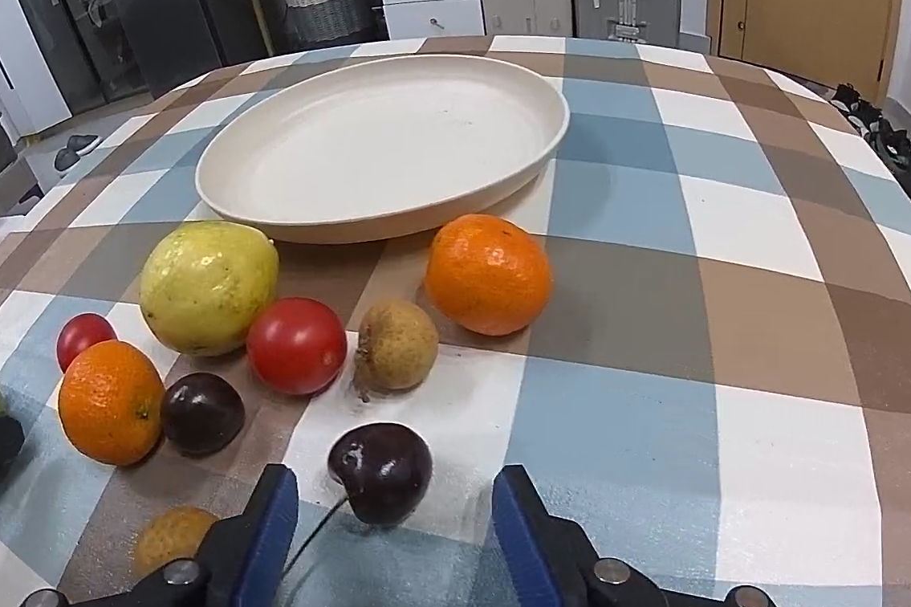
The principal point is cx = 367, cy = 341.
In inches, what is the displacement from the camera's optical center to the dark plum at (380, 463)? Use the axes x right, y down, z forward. (-0.1, 1.0, 4.6)
